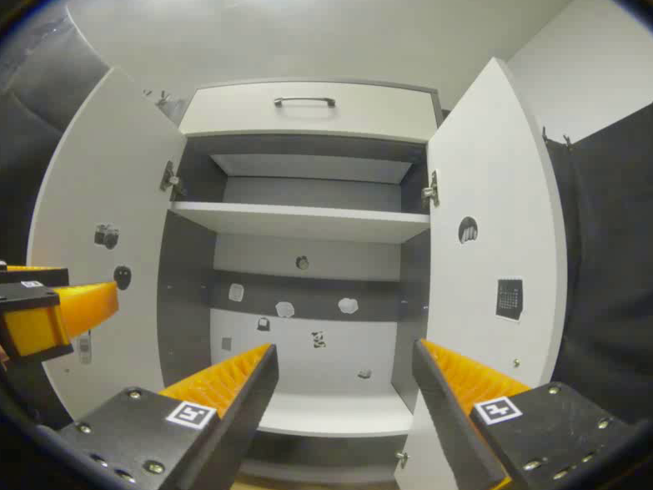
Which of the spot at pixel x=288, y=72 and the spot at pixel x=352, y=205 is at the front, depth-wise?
The spot at pixel x=352, y=205
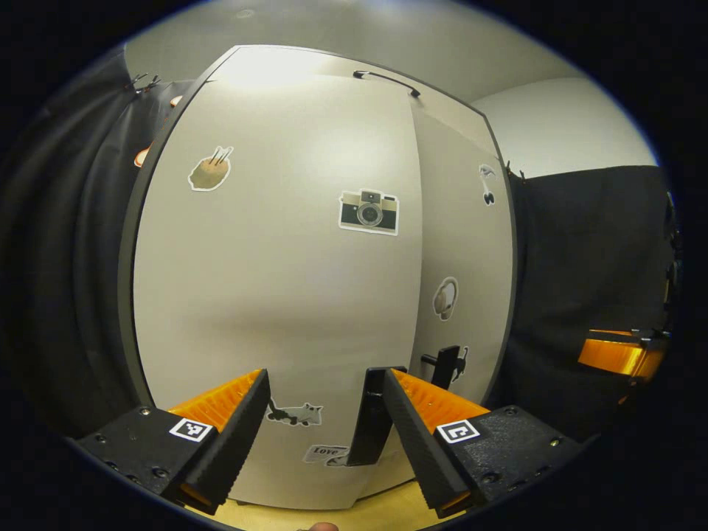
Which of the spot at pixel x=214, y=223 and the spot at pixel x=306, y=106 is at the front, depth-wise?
The spot at pixel x=214, y=223
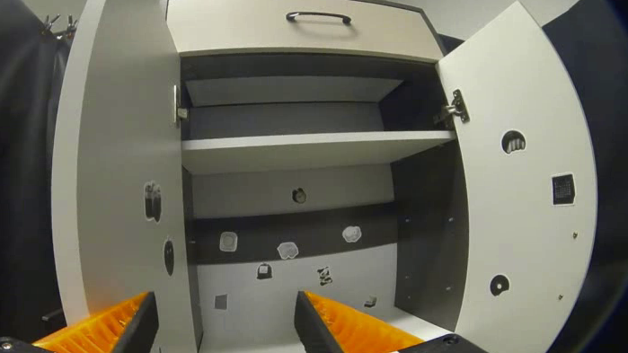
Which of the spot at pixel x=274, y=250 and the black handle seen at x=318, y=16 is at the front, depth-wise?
The black handle seen at x=318, y=16
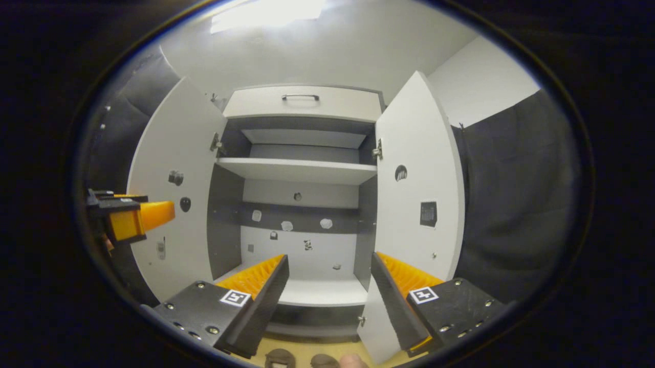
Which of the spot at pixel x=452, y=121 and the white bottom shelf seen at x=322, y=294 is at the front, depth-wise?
The white bottom shelf seen at x=322, y=294
